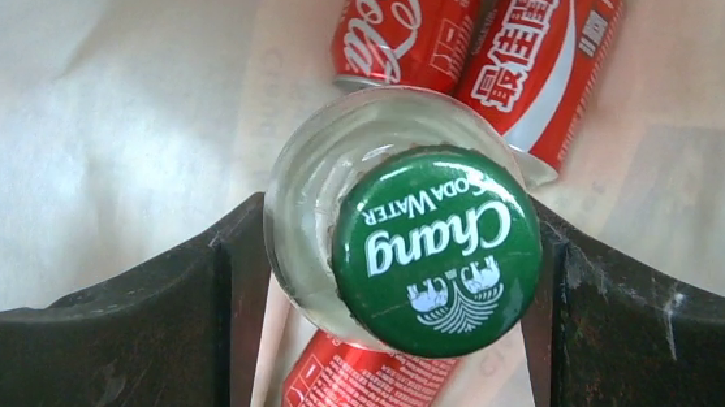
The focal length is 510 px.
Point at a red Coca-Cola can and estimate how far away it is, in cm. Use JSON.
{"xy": [540, 50], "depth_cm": 24.4}
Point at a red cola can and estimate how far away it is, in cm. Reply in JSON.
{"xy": [353, 401], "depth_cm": 21.3}
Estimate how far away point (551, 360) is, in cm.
10.4
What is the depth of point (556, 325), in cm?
10.0
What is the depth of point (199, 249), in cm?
10.1
